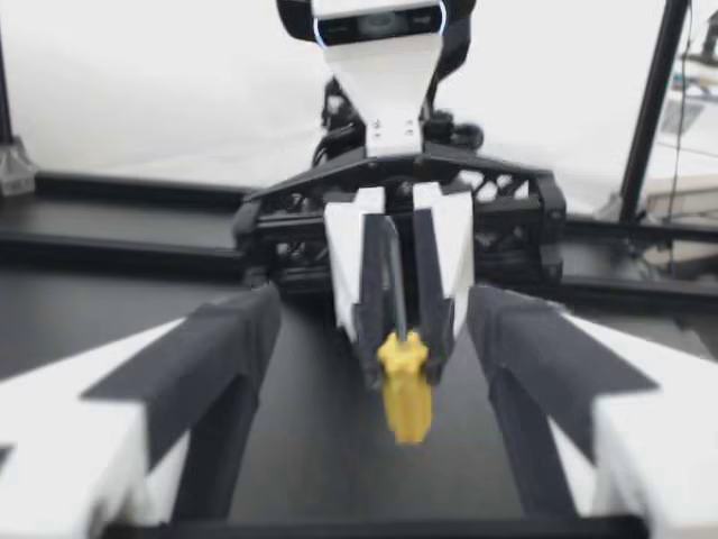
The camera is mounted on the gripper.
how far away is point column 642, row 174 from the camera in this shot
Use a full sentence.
The image puts point column 642, row 174 at a depth of 79.5 centimetres.

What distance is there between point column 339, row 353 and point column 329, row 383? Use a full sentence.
From point column 339, row 353 to point column 329, row 383 it is 4.2 centimetres.

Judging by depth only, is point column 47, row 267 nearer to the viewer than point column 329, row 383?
no

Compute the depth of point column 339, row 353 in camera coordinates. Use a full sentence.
The image puts point column 339, row 353 at a depth of 57.9 centimetres.

